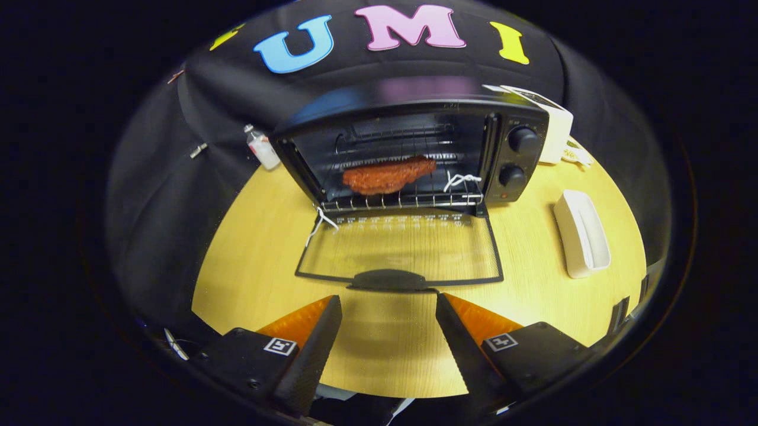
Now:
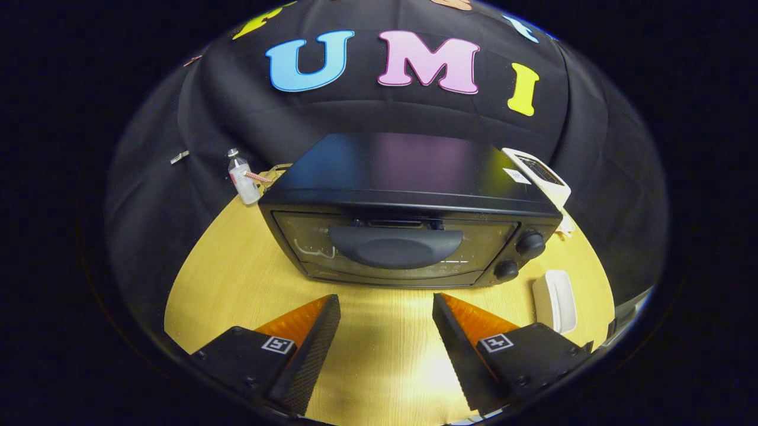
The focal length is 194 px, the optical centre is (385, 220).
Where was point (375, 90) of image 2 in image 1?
[368, 56]
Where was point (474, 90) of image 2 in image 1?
[462, 44]
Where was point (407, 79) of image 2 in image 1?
[395, 42]
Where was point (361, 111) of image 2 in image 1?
[357, 77]
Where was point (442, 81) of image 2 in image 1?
[428, 40]
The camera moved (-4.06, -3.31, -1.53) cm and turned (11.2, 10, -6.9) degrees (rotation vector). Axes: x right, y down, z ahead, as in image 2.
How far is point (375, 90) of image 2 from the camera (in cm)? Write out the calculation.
Match in image 1: (368, 56)
Lens distortion: too large to triangulate
Depth by eye: about 54.4 cm
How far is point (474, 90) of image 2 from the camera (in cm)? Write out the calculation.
Match in image 1: (462, 44)
Lens distortion: too large to triangulate
Depth by eye: about 51.4 cm
